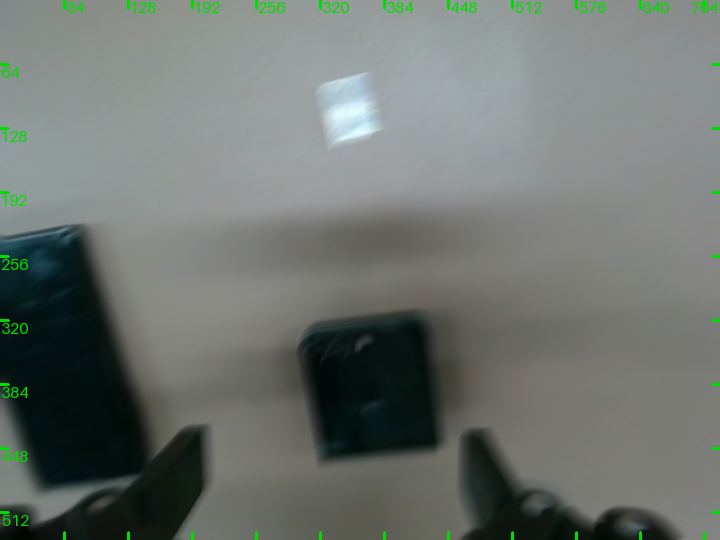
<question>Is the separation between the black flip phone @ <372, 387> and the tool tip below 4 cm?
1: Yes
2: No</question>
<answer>2</answer>
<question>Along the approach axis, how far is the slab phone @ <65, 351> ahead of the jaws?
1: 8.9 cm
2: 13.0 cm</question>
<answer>1</answer>
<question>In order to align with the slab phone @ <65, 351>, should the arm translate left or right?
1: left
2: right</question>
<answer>1</answer>
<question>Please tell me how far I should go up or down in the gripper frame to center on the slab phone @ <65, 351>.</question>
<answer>1.0 cm up</answer>
